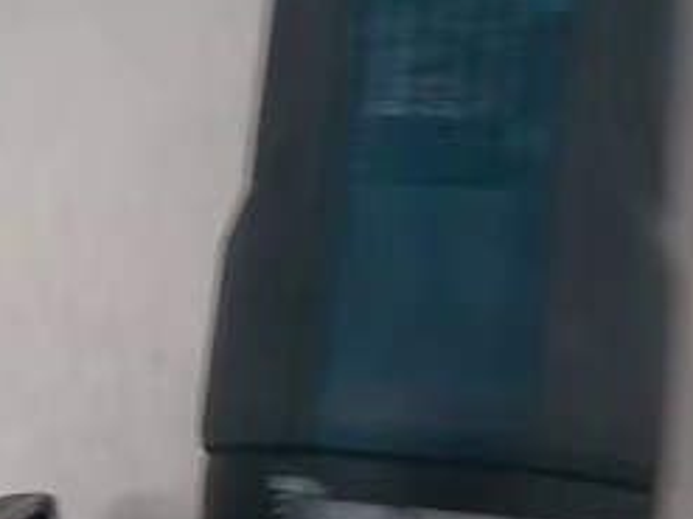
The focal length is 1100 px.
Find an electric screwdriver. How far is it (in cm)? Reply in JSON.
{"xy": [439, 394], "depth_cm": 8.2}
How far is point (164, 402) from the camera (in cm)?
11.4
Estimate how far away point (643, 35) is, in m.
0.093
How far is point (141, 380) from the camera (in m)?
0.115
